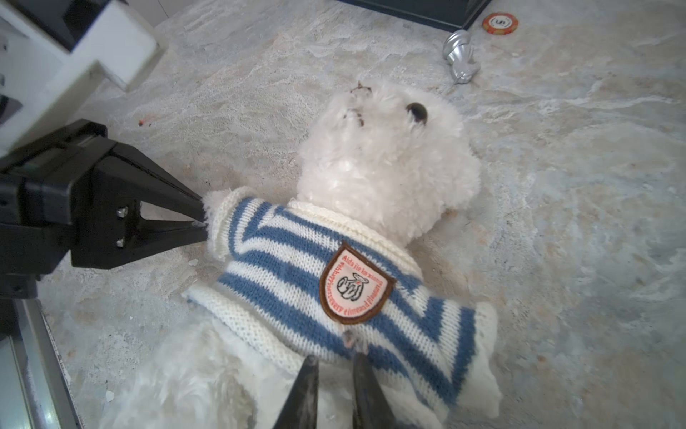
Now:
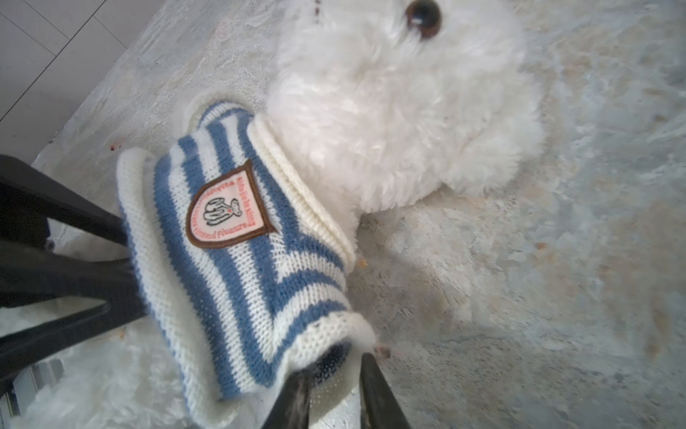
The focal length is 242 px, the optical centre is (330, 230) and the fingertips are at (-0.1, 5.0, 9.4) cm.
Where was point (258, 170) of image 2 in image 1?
[353, 244]
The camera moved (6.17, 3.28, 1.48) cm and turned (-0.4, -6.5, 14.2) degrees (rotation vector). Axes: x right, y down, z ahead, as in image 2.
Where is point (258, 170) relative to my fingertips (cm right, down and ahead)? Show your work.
Match in image 1: (353, 244)
Lens distortion: small
Corrected for the turn = (353, 244) rotated by (0.4, 6.5, -14.2) degrees = (383, 233)
Disparity in x = 383 - 258 = 125 px
Pixels from centre = 383 - 330 = 53 px
Depth = (focal length · move right - pixels from centre · move ahead) / disparity = (242 · 6.17 - 53 · 1.48) / 125 = (1493.14 - 78.44) / 125 = 1414.7 / 125 = 11.3 cm
Right of the camera ≈ -3.4 cm
Down from the camera ≈ -2.6 cm
Offset = (right, down, depth) - fingertips = (-3.4, -2.6, 11.3) - (-0.1, 5.0, 9.4) = (-3.3, -7.6, 1.9) cm
Is that point where the fingertips would close? no
